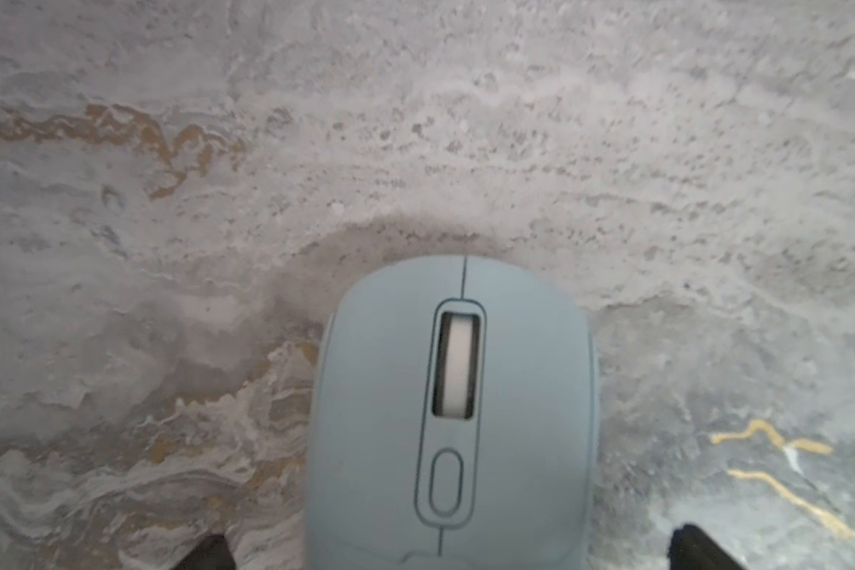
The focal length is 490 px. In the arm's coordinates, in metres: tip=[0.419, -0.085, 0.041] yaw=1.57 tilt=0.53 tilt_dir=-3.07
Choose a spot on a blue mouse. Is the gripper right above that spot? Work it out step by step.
Blue mouse: pixel (451, 468)
Spot straight below the gripper: (457, 504)
Offset right in the image ≈ 0.000 m
Offset up in the image ≈ 0.018 m
Image right, in the arm's axes = (cos(yaw), sin(yaw)) = (cos(1.57), sin(1.57)) = (0.001, 1.000)
Image up, in the arm's axes = (-sin(yaw), cos(yaw)) = (-1.000, 0.001)
Move = offset right × image right + offset up × image up = 0.000 × (0.001, 1.000) + 0.018 × (-1.000, 0.001) = (-0.018, 0.000) m
New position = tip + move = (0.419, -0.085) + (-0.018, 0.000) = (0.401, -0.085) m
Distance to move = √((-0.018)² + 0.000²) = 0.018 m
Lined up (within 0.02 m)? 0.018 < 0.02, so yes
